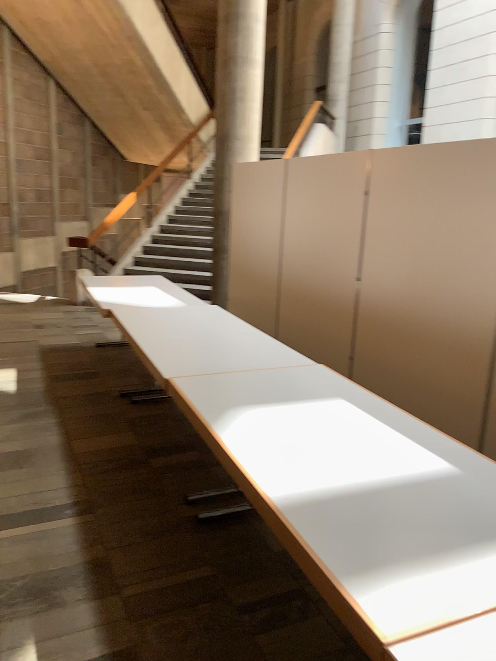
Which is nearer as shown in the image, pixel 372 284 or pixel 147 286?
pixel 372 284

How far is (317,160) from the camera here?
14.5ft

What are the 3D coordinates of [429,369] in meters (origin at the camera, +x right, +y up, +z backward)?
(1.12, -0.28, -3.38)

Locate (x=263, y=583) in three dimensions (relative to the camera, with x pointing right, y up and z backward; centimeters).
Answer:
(7, -109, -231)

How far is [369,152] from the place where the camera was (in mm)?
3816

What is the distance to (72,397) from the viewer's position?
4250 millimetres

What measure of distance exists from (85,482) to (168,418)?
3.25 ft

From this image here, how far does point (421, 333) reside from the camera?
3422 millimetres

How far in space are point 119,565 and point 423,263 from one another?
238 cm

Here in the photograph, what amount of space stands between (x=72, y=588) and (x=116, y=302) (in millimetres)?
2370

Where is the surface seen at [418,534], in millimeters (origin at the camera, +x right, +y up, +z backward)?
(448, -551, -1434)

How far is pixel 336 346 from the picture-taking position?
4316 millimetres

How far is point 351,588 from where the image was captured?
124 centimetres

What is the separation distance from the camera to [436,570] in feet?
4.23

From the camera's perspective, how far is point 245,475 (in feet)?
5.70

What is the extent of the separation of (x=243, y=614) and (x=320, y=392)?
0.96m

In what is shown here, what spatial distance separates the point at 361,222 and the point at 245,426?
2.28 metres

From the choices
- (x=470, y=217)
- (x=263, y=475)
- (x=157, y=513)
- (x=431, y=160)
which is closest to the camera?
(x=263, y=475)

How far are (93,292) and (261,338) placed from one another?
6.02 ft

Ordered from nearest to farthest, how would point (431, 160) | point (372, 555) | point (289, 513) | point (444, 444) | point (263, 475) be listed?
point (372, 555) < point (289, 513) < point (263, 475) < point (444, 444) < point (431, 160)

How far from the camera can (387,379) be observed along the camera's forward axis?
3.74 metres

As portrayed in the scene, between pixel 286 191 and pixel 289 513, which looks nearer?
pixel 289 513

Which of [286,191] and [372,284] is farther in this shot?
[286,191]
